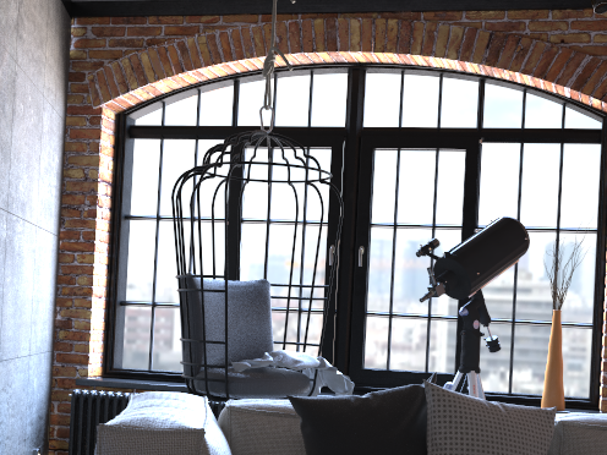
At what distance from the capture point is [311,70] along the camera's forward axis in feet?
21.0

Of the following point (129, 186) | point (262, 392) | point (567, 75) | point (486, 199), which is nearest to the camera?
point (262, 392)

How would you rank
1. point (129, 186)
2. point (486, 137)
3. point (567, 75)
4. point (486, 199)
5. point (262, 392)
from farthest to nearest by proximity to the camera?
point (486, 199) → point (129, 186) → point (486, 137) → point (567, 75) → point (262, 392)

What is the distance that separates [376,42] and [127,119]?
5.31 feet

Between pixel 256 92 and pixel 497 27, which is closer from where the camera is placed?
pixel 497 27

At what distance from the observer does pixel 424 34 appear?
6004mm

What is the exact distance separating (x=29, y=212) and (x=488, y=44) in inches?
101

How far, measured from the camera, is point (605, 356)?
5.63m

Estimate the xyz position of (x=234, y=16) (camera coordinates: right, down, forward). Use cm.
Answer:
(-39, -120, 628)

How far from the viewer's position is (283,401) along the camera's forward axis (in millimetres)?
3450

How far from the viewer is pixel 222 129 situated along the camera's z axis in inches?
257

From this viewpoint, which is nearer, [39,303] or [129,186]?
[39,303]

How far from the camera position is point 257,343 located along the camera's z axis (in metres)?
4.83

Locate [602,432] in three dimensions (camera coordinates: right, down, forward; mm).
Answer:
(950, 650, 3409)

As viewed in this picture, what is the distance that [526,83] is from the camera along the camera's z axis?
605cm

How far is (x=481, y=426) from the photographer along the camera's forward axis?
10.3 ft

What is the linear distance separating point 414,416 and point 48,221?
3.32 meters

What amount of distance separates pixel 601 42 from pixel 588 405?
1.94 metres

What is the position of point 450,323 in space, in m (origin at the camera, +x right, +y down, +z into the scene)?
(5.91, 3.85, 43.34)

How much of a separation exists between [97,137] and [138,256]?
124 feet

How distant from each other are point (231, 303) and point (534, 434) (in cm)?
187

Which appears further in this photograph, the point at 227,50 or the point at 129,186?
the point at 129,186

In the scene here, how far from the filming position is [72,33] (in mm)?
6512
